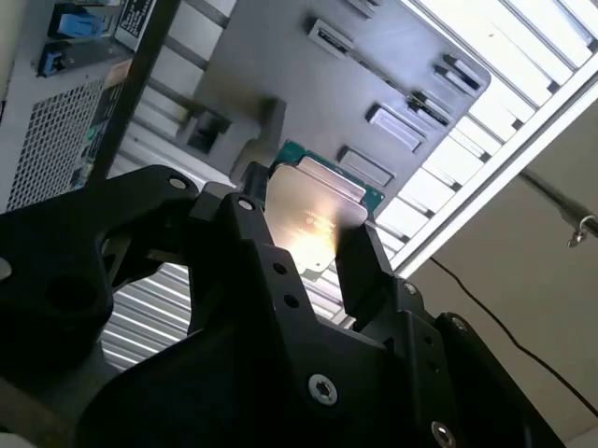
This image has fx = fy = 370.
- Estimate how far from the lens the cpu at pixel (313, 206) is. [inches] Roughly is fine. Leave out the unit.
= 6
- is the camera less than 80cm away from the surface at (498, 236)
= No
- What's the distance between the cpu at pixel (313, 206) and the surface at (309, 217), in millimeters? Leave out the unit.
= 5
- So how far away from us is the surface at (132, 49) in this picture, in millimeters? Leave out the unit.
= 299
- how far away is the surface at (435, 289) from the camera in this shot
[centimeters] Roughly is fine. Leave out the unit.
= 153
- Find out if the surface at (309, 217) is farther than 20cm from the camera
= No
